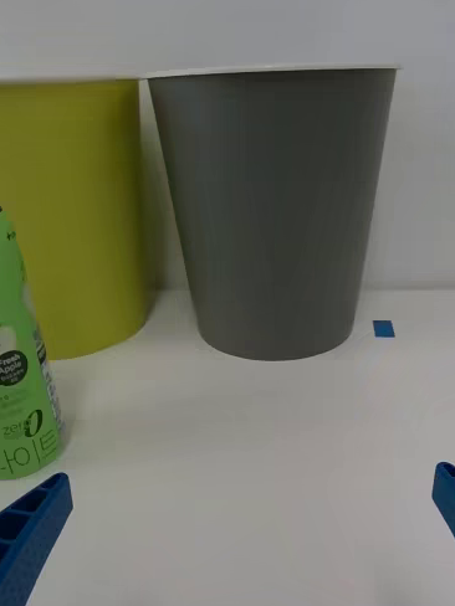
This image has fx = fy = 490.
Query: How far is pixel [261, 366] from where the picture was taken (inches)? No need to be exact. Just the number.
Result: 17
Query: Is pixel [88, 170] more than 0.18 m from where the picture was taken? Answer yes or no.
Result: Yes
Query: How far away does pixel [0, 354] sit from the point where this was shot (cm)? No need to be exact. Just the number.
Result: 28
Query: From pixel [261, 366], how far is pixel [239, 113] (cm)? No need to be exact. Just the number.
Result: 20
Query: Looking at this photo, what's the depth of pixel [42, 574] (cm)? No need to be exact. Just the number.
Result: 24
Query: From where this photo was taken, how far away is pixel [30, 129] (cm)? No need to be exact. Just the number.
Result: 36
